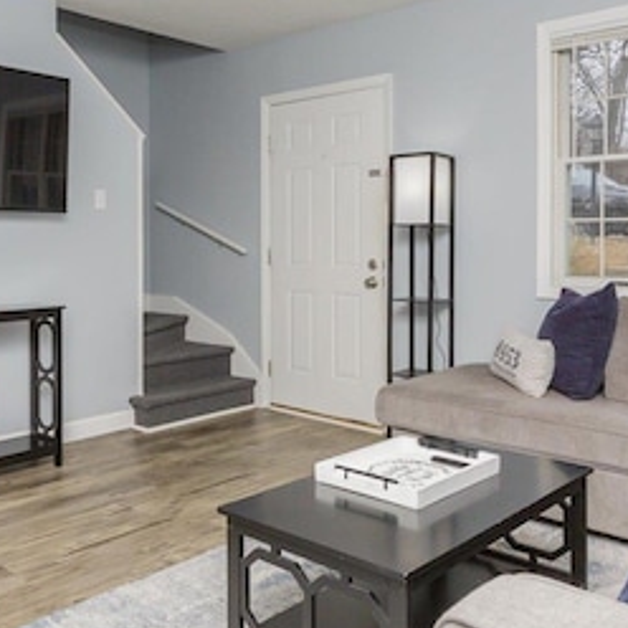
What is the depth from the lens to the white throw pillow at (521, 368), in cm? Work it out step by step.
Edge pixels: (488, 359), (552, 378)
True size across the view ≈ 28.3 cm
Size in pixels = √((552 - 488)² + (378 - 359)²) = 67 px
Focal length ≈ 770 px
Distance from the camera = focal length × true size / size in pixels = 770 × 28.3 / 67 = 325.2 cm
